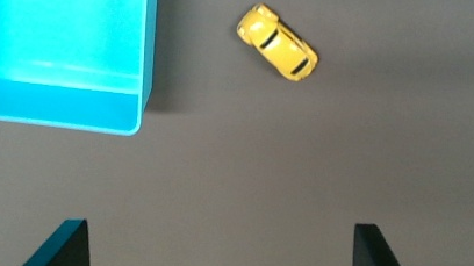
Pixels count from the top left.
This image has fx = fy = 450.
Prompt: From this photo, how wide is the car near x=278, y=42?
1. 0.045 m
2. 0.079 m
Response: 1. 0.045 m

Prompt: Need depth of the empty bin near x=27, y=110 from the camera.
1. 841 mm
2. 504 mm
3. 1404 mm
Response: 2. 504 mm

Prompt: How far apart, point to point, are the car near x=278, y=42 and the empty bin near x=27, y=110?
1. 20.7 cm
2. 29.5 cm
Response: 2. 29.5 cm

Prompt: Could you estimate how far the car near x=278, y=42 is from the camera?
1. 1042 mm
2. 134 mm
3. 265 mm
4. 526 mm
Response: 4. 526 mm

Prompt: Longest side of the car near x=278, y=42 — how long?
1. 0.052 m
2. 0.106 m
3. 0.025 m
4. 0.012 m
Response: 2. 0.106 m

